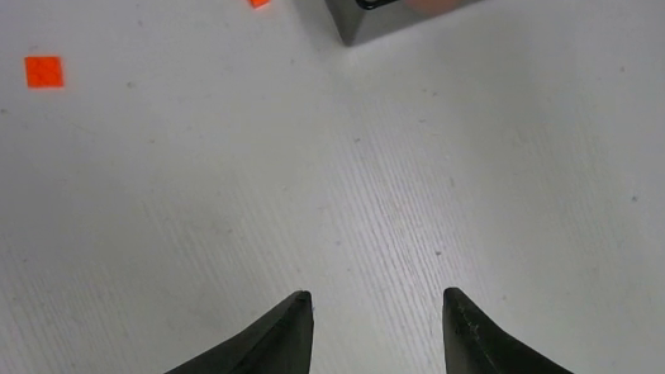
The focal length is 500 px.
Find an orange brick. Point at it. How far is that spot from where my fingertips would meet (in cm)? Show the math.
Where the fingertips would meet: pixel (377, 303), depth: about 14.9 cm
Orange brick: pixel (44, 70), depth: about 26.4 cm
Forward = object depth - fingertip depth = 26.4 - 14.9 = 11.5 cm
Right of the fingertips: about -18.2 cm
Down from the fingertips: about -10.9 cm
Distance = sqrt(forward^2 + right^2 + down^2) = sqrt(11.5^2 + (-18.2)^2 + (-10.9)^2) = 24.1 cm
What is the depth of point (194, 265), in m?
0.285
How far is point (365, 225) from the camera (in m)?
0.310
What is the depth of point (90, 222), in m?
0.272
